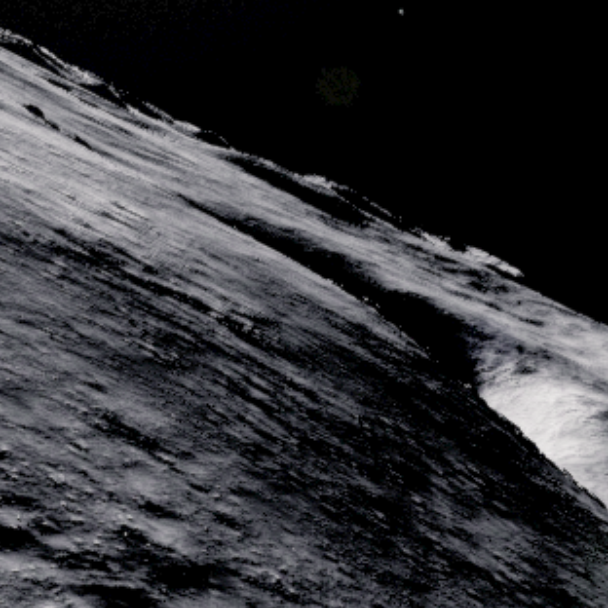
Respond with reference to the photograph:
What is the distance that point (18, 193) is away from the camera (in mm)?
21435

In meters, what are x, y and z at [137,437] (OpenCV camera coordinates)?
(-2.72, 2.15, 11.83)

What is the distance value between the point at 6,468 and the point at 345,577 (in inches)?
231

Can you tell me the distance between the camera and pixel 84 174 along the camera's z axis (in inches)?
1282

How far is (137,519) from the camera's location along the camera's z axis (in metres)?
9.86

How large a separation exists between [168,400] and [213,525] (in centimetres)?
355

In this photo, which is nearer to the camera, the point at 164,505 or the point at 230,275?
the point at 164,505

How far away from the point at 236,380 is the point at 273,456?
10.0ft

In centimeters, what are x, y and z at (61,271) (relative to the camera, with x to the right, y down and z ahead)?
(-591, -97, 1685)

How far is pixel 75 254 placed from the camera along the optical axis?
18648 millimetres

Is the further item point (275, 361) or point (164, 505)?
point (275, 361)

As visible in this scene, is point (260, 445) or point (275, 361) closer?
point (260, 445)

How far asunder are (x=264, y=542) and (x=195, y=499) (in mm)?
1322

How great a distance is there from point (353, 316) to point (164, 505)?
22.4 m

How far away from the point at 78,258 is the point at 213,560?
11.0 metres

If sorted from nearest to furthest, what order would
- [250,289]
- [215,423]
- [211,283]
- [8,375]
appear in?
[8,375] < [215,423] < [211,283] < [250,289]

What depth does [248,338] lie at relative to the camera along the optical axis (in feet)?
67.1

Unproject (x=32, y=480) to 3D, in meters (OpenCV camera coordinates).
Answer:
(-3.42, 2.17, 9.33)

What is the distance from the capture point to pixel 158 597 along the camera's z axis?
28.7 ft

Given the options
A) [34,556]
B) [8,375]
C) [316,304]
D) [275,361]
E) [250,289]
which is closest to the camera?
[34,556]

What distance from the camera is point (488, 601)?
14.5 m

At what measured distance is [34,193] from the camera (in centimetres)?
2247

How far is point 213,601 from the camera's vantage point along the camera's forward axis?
9293 millimetres
